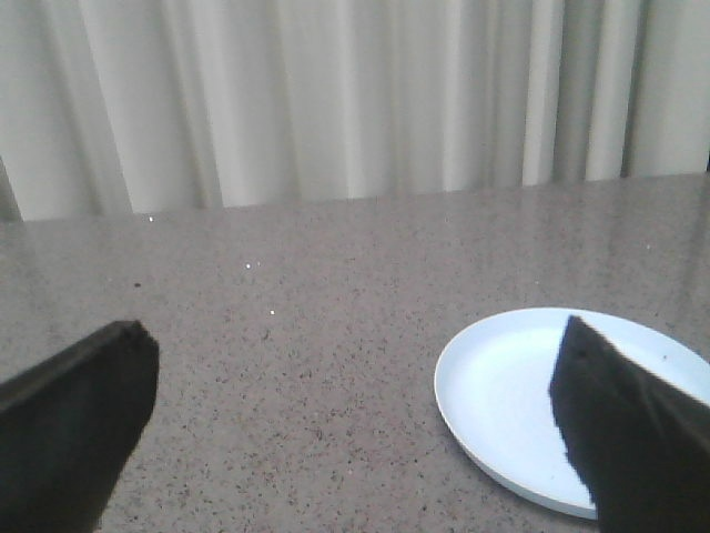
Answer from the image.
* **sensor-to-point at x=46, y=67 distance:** 27.0 inches.
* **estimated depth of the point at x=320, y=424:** 14.6 inches.
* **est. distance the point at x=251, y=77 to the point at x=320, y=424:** 18.2 inches.
